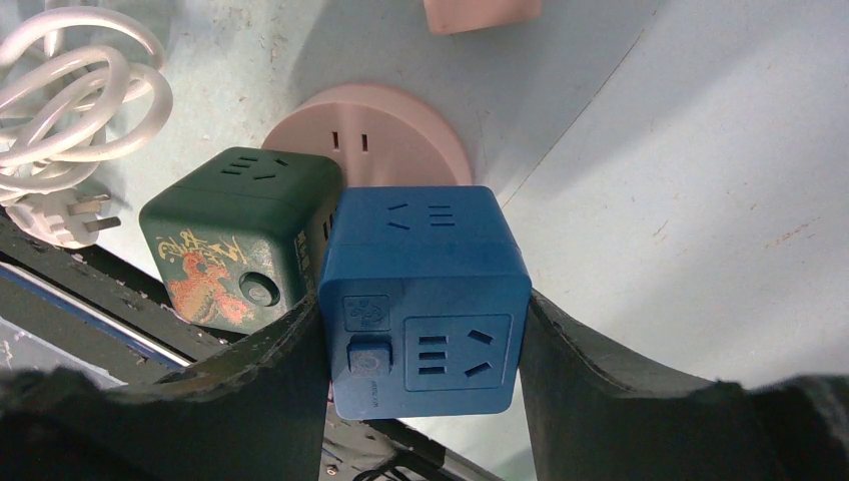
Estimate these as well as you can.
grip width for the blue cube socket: 2 inches.
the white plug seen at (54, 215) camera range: 9 inches.
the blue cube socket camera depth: 5 inches.
